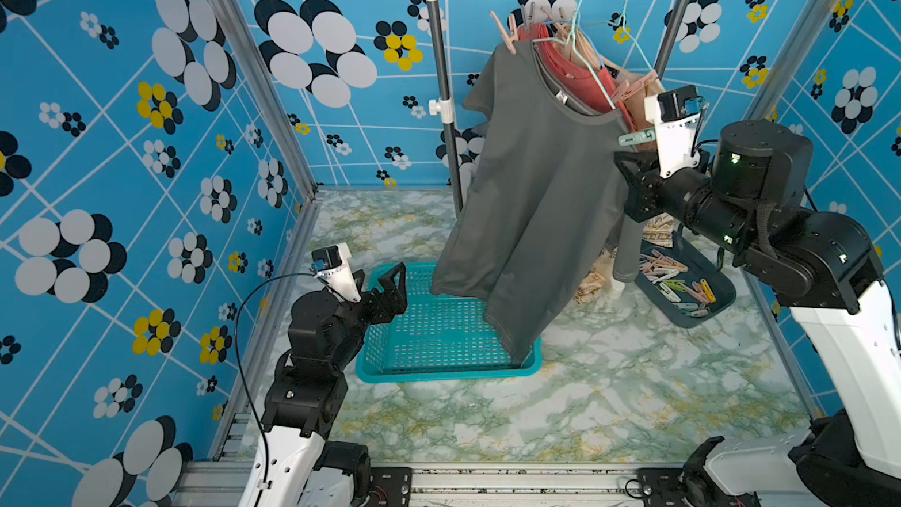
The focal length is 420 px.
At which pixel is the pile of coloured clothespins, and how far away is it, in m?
(694, 298), 0.999 m
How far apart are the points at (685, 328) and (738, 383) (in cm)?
14.3
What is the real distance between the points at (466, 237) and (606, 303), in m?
0.369
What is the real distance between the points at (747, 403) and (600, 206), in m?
0.584
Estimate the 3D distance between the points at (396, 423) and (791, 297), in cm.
71.6
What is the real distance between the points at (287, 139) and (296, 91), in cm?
14.2
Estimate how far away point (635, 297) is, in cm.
100.7
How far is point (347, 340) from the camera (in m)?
0.596
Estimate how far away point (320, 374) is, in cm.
54.9
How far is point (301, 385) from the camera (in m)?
0.529
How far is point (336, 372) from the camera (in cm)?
55.0
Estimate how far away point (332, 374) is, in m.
0.546
